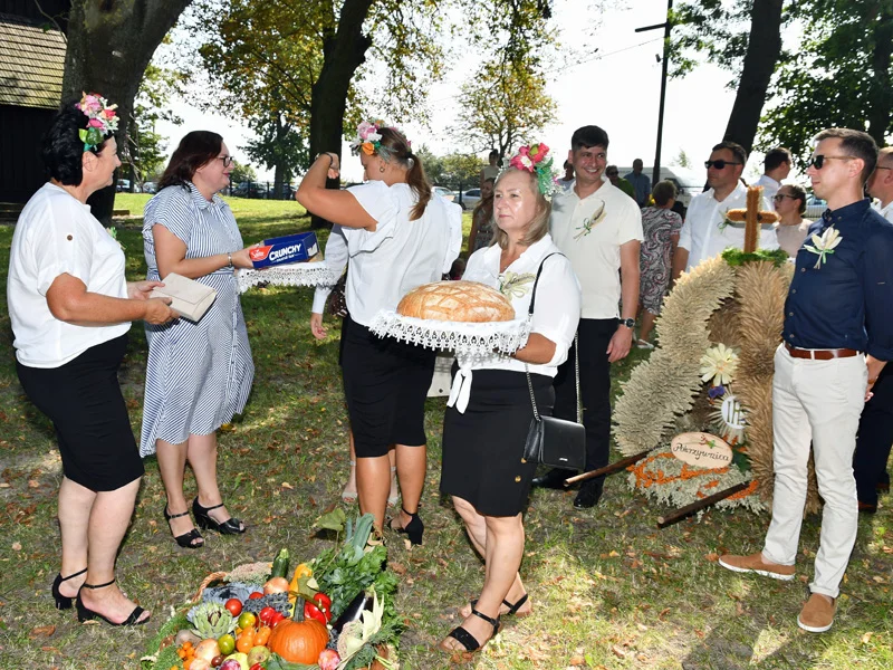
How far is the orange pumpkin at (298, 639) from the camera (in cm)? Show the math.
Edge pixels: (268, 641), (328, 641)
True span ~ 19.8 cm
Apparent span = 328 - 268 = 60 px
Focal length ~ 770 px
Depth = focal length * true span / apparent span = 770 * 19.8 / 60 = 254.1 cm
